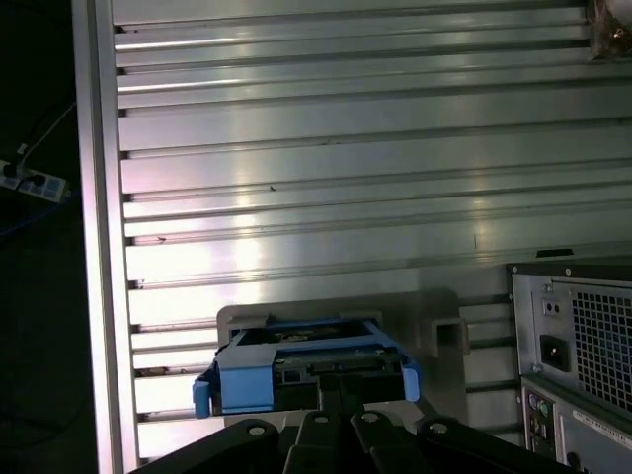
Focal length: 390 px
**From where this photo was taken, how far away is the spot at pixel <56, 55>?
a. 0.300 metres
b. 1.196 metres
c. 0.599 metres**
b. 1.196 metres

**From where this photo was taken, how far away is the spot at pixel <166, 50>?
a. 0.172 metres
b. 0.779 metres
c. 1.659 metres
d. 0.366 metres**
d. 0.366 metres

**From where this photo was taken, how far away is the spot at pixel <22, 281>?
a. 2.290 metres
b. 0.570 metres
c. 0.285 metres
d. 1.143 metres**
d. 1.143 metres

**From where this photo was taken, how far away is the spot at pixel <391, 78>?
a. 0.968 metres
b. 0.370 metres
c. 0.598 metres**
b. 0.370 metres

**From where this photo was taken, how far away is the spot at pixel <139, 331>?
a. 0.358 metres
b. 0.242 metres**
a. 0.358 metres

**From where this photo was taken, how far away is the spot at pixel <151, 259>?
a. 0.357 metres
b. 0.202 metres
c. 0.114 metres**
a. 0.357 metres

